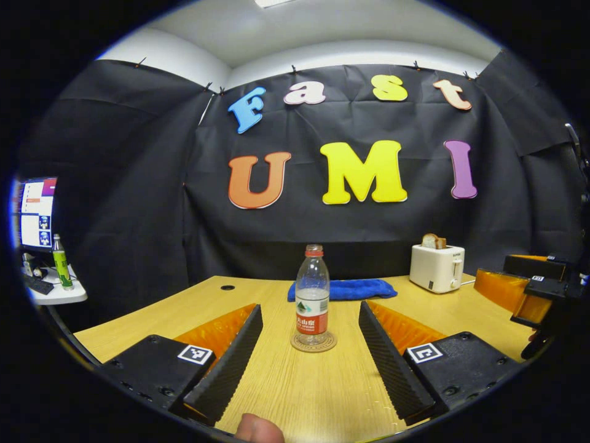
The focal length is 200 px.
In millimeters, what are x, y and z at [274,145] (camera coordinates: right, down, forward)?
(-100, -394, 839)

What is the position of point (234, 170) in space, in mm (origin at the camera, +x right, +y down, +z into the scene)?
(-285, -270, 858)

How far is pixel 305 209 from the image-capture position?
77.4 centimetres

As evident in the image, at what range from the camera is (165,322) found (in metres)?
0.33

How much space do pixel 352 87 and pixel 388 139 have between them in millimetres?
420

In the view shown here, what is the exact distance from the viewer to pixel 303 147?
80.3cm

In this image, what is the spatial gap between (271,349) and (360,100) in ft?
3.66

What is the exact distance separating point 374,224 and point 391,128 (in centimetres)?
50.9

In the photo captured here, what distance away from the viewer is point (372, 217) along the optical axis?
0.71 m

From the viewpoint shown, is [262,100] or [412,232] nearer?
[412,232]

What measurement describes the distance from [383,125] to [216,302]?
1013mm

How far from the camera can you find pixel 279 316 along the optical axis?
43.3 centimetres

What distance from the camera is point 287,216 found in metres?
0.79

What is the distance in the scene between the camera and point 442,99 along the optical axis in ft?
2.10

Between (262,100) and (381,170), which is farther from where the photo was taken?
(262,100)

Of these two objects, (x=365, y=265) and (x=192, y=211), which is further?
(x=192, y=211)

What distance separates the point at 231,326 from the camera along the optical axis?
0.343 feet
